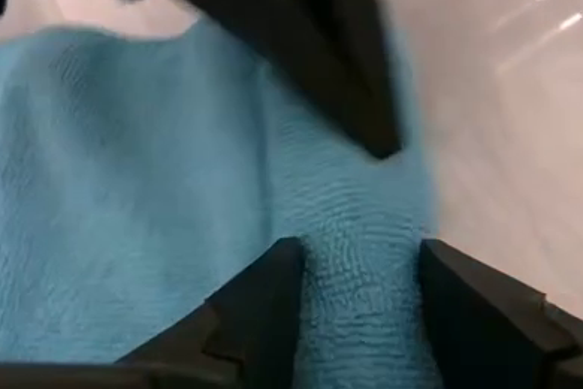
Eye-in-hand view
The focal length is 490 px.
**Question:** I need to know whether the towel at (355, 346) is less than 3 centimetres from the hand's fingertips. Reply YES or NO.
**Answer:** YES.

